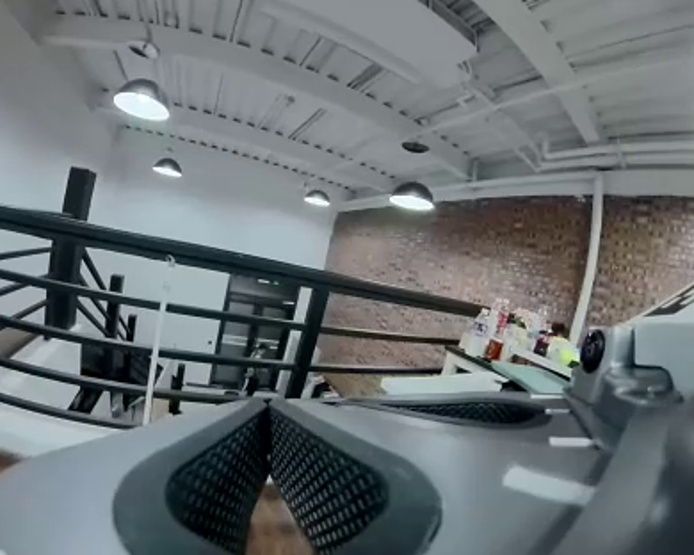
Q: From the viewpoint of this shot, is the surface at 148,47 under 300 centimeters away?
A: Yes.
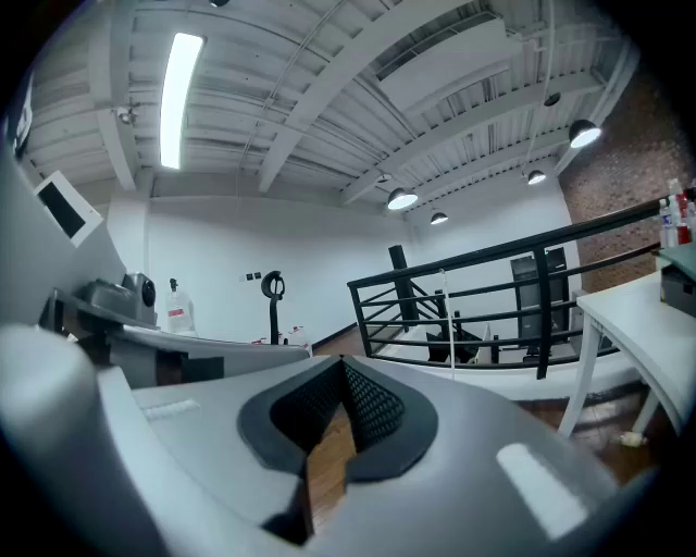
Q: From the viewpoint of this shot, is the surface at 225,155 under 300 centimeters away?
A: Yes.
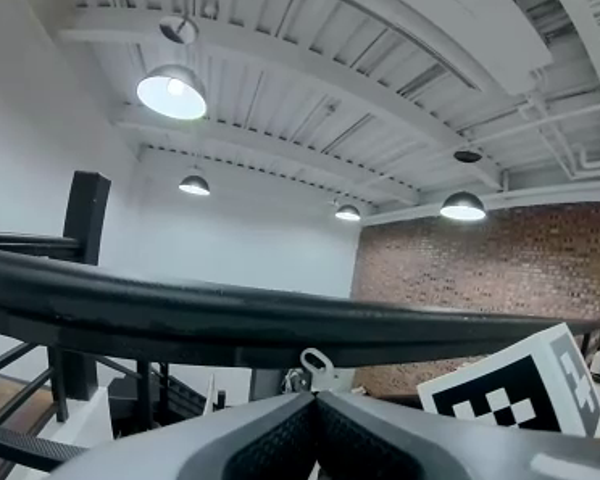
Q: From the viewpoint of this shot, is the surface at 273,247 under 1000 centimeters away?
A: Yes.
